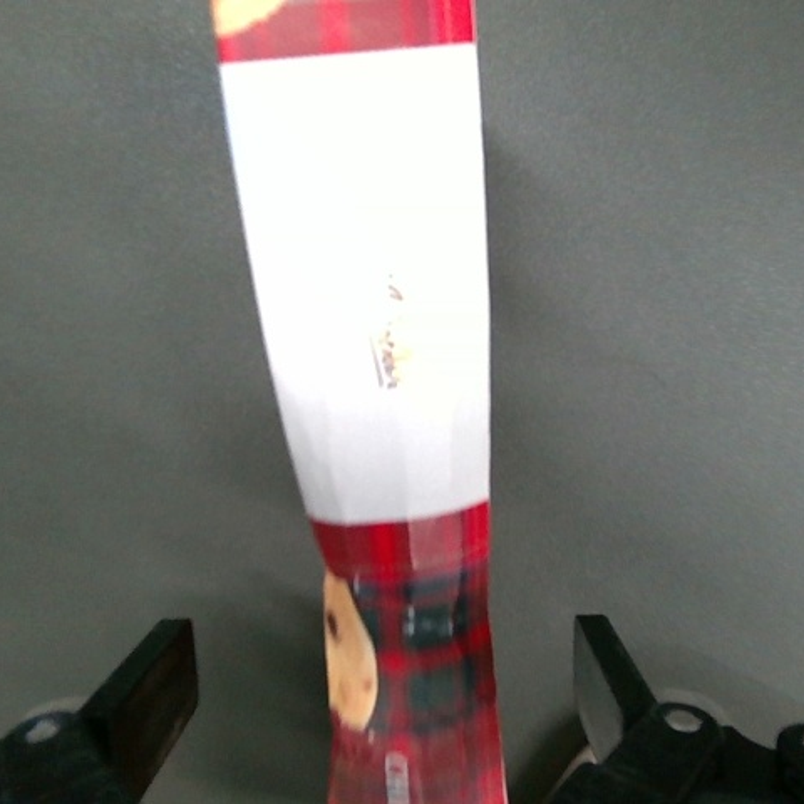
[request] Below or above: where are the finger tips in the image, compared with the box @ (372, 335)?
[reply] below
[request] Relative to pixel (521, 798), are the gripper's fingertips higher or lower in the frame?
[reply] higher
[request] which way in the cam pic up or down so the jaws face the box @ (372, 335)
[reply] up
